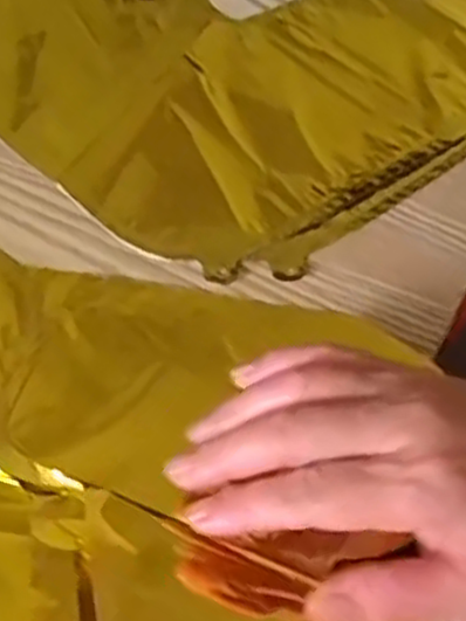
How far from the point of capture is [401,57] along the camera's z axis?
462 millimetres

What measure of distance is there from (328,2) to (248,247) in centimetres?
15.4

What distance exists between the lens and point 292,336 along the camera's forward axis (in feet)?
1.230

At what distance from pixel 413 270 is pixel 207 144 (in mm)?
113

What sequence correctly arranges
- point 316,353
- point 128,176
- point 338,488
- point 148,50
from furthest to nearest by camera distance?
1. point 148,50
2. point 128,176
3. point 316,353
4. point 338,488

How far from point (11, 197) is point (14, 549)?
0.553 ft

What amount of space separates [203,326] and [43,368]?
0.070 m

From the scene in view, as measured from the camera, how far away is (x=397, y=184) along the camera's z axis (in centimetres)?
42.2

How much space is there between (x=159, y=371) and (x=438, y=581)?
14.3 cm

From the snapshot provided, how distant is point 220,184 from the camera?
0.414 m

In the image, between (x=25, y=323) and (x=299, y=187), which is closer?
(x=25, y=323)

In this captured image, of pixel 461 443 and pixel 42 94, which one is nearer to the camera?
pixel 461 443

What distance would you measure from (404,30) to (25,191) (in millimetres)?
211

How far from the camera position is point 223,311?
37.9 centimetres

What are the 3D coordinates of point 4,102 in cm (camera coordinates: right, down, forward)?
(-11.3, -10.1, 43.6)

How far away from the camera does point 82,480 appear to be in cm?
33.0

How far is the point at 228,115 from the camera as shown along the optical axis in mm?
435

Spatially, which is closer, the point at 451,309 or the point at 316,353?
the point at 316,353

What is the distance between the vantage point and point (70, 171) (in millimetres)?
414

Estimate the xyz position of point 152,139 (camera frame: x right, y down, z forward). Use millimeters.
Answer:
(-39, -79, 421)

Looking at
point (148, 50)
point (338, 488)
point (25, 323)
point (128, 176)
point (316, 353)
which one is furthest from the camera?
point (148, 50)

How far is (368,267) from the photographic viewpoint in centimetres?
39.9

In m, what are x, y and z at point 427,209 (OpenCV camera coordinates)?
(0.089, -0.045, 0.418)
